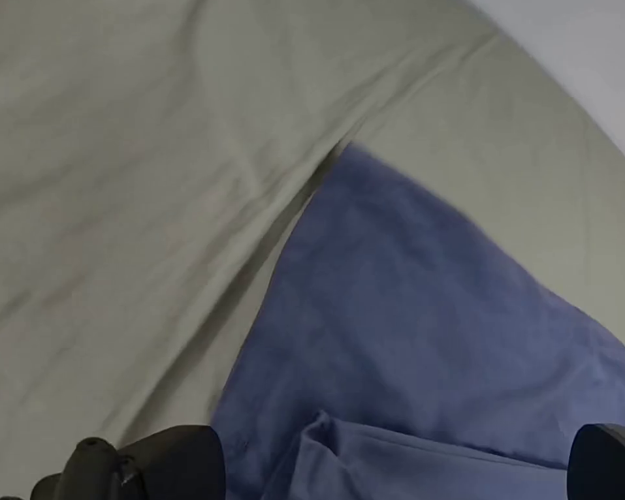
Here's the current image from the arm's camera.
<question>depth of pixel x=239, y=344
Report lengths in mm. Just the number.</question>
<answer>165</answer>
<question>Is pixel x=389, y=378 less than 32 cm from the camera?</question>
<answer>Yep</answer>
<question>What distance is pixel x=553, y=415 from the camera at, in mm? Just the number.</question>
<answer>203</answer>
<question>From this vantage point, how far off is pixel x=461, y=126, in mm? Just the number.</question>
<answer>331</answer>
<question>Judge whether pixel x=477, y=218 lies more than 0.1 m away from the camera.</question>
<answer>Yep</answer>
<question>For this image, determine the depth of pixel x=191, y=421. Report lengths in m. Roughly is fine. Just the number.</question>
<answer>0.14</answer>
